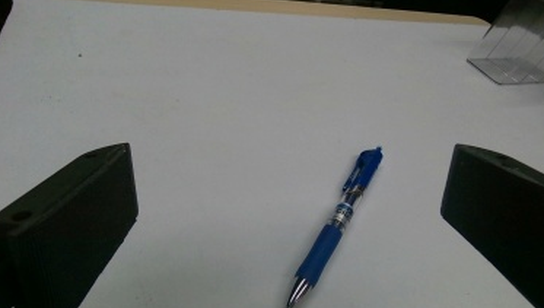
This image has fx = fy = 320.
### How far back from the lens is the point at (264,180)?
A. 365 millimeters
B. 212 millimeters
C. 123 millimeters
B

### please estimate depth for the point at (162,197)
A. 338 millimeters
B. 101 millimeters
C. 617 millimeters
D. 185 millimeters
D

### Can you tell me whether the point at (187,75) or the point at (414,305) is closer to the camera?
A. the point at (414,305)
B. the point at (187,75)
A

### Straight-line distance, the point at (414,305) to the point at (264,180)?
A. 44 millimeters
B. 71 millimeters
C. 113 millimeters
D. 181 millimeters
C

